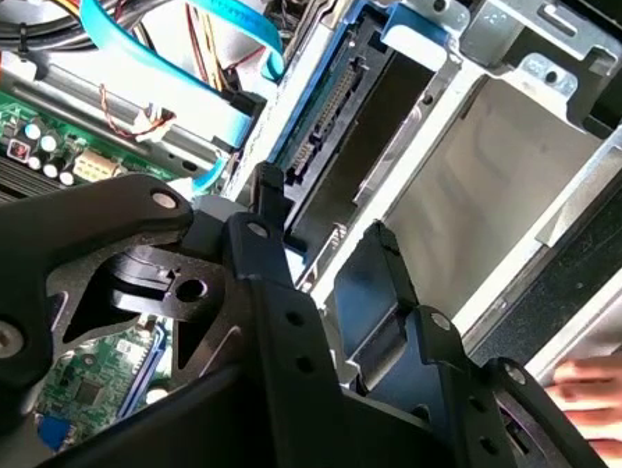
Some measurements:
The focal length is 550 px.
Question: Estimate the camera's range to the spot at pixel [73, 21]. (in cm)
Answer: 23.8cm

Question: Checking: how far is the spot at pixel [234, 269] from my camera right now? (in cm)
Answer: 10.1cm

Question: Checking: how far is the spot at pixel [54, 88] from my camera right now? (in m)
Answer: 0.292m

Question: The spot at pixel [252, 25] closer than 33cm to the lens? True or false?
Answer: true

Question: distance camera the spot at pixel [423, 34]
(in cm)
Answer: 13.8cm

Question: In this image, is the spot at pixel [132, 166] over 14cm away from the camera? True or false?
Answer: true

